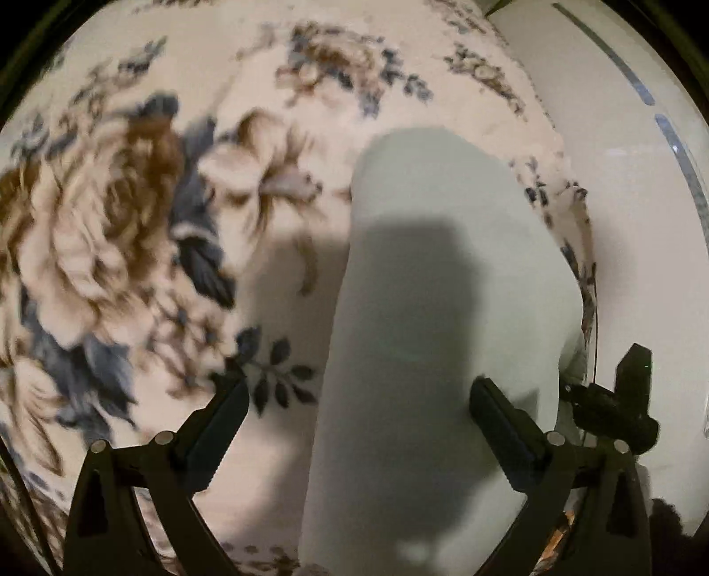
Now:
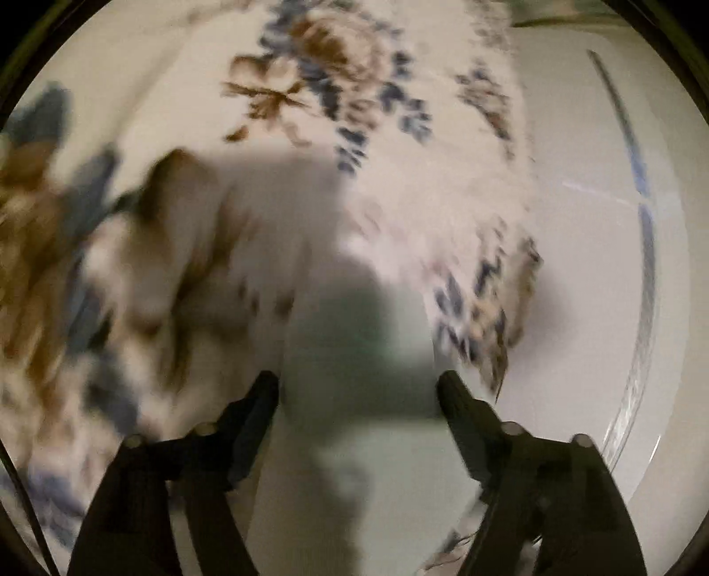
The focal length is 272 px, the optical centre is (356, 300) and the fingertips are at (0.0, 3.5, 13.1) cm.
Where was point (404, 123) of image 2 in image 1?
[406, 89]
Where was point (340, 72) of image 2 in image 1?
[347, 67]
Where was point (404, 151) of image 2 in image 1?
[411, 105]
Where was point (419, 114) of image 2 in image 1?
[417, 83]
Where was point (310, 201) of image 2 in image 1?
[347, 131]
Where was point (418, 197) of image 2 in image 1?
[434, 131]
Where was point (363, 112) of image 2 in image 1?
[371, 86]
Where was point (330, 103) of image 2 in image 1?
[346, 83]
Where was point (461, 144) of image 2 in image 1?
[464, 101]
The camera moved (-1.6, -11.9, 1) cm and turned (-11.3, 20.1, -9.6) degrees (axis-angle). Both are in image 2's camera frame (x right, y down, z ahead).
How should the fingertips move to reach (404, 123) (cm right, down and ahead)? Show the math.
Match in image 1: (406, 89)
Lens distortion: too large to triangulate
Depth ≈ 17.3 cm
Right of the camera ≈ 3.6 cm
Down from the camera ≈ -13.4 cm
From the fingertips = (right, down, depth) - fingertips = (3.6, -13.4, 17.3) - (0.0, 3.5, 13.1) = (3.6, -16.9, 4.2) cm
Between the fingers? no
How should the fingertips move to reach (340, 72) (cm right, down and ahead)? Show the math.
Match in image 1: (347, 67)
Lens distortion: too large to triangulate
Depth ≈ 13.0 cm
Right of the camera ≈ -1.0 cm
Down from the camera ≈ -14.8 cm
From the fingertips = (right, down, depth) - fingertips = (-1.0, -14.8, 13.0) - (0.0, 3.5, 13.1) = (-1.0, -18.3, -0.1) cm
Between the fingers? no
